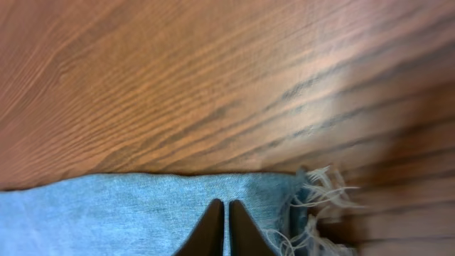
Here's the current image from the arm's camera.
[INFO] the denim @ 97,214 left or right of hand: left
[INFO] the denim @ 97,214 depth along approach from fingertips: 7.5 centimeters
